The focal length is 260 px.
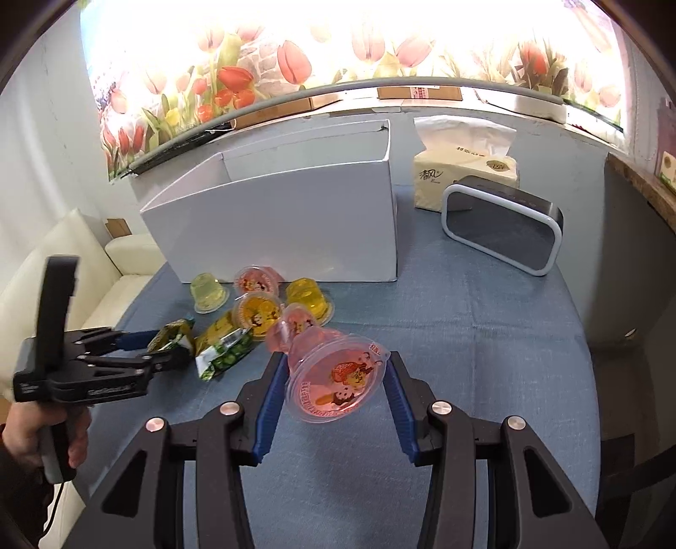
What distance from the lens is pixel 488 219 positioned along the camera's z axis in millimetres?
223

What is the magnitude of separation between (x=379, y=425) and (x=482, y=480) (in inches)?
3.24

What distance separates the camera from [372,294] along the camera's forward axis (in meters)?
0.24

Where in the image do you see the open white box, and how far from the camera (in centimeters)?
(287, 220), 21.6 centimeters

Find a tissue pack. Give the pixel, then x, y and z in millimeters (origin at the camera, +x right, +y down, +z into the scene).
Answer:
(441, 164), at (131, -154, 268)

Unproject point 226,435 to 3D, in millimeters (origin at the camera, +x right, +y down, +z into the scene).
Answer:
(-31, 41, 62)

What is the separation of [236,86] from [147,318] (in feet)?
1.55

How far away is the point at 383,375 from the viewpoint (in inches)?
4.57

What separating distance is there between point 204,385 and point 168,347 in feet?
0.16

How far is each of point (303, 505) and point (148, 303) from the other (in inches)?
12.91

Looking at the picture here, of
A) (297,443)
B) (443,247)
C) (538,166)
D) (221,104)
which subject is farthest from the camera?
(221,104)

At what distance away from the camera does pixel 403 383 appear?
9.0 cm

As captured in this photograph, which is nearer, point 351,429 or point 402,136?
point 351,429

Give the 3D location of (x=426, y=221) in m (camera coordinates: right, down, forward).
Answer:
(0.120, -0.091, 0.310)

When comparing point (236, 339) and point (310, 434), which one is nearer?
point (310, 434)

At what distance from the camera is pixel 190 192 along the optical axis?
323 millimetres

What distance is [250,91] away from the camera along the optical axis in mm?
391

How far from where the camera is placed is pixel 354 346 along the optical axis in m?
0.11

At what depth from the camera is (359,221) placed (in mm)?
206

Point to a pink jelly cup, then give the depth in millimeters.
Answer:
[335,379], 103 millimeters
